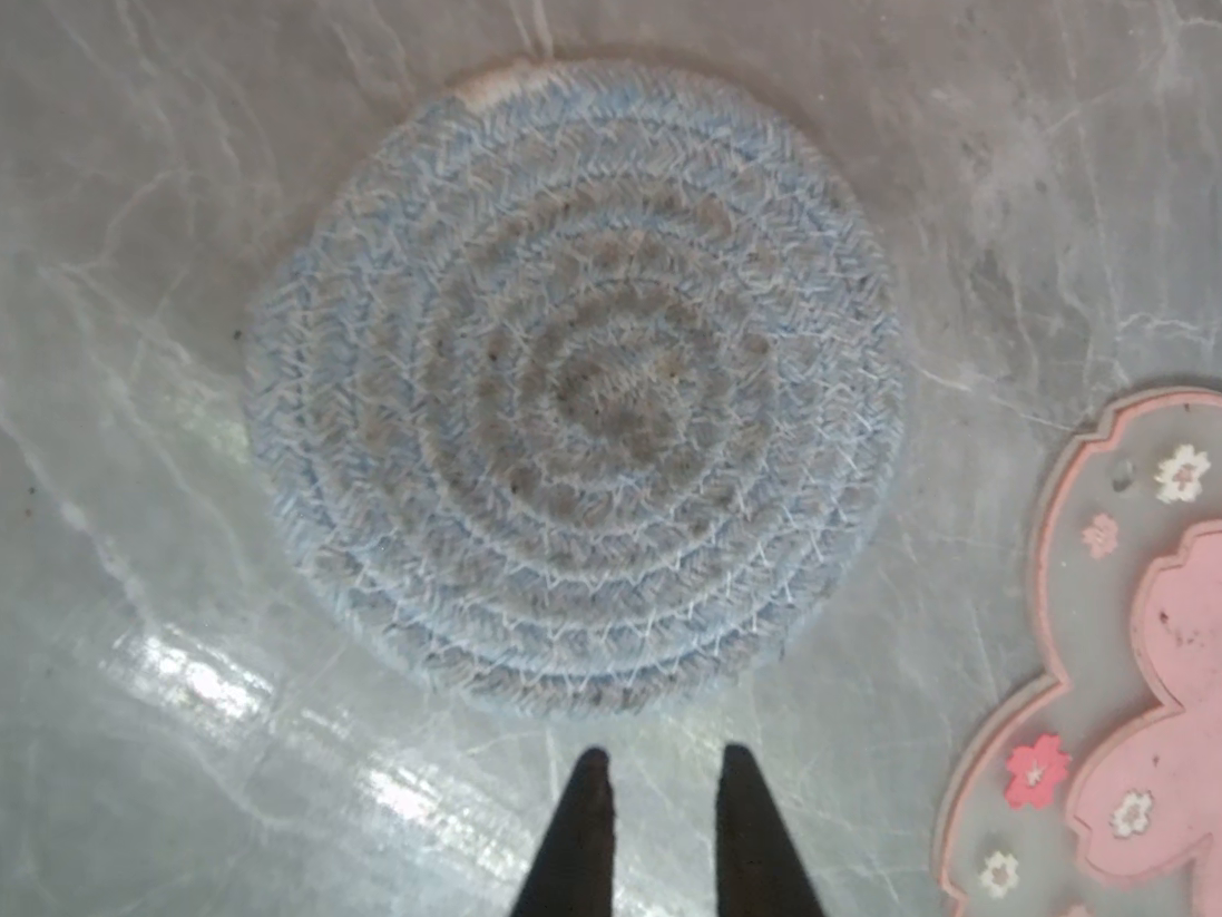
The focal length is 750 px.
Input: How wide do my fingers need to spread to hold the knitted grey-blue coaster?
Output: 4in
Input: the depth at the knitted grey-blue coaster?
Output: 5in
